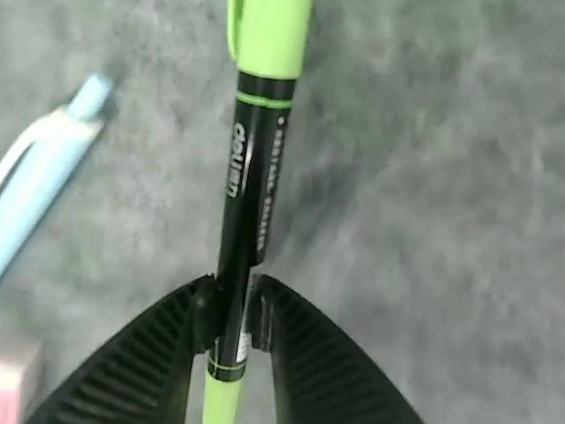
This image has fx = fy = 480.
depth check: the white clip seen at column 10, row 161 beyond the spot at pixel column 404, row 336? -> no
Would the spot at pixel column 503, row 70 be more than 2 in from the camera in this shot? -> yes
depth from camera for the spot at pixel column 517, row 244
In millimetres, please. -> I'd estimate 128 mm.
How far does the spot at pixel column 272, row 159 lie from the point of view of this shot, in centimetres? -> 9.9 cm from the camera.
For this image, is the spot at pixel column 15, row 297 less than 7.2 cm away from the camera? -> no
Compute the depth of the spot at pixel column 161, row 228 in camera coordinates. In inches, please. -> It's roughly 5.1 in from the lens.
